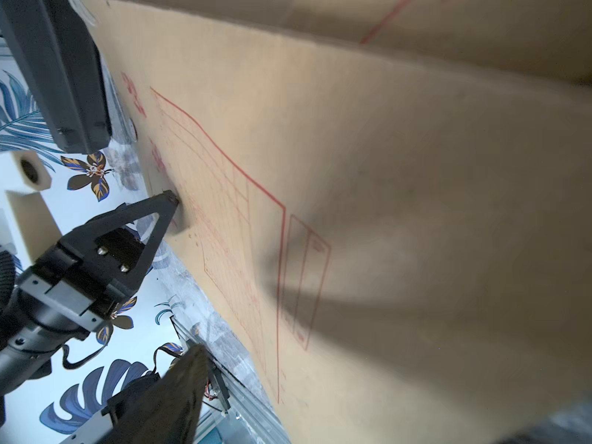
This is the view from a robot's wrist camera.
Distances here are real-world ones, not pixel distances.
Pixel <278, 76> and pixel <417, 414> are 10.4 centimetres apart.
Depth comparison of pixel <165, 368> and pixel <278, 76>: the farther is pixel <165, 368>.
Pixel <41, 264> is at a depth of 20.2 centimetres.
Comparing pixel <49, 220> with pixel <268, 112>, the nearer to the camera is pixel <268, 112>.
